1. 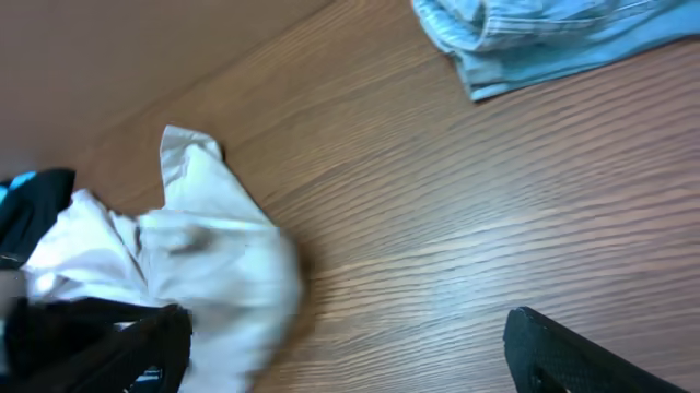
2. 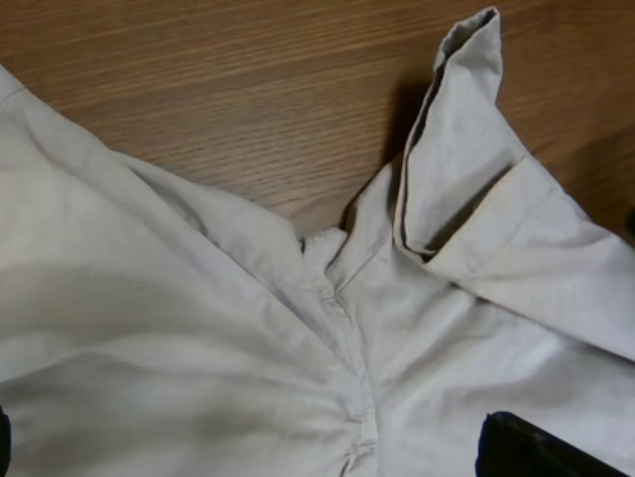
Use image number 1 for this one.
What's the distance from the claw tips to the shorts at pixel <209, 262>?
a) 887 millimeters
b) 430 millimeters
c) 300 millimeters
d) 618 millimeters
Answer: c
